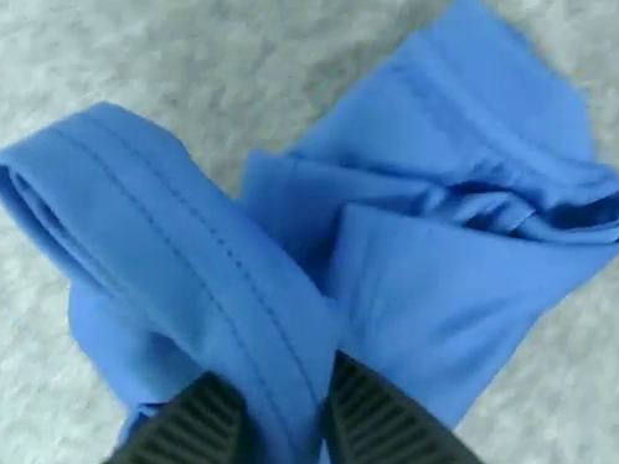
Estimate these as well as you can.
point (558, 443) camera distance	20.6 cm.
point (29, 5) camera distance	20.8 cm.
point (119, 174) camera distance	10.4 cm.
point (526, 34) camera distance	19.4 cm.
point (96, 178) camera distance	10.3 cm.
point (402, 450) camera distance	9.1 cm.
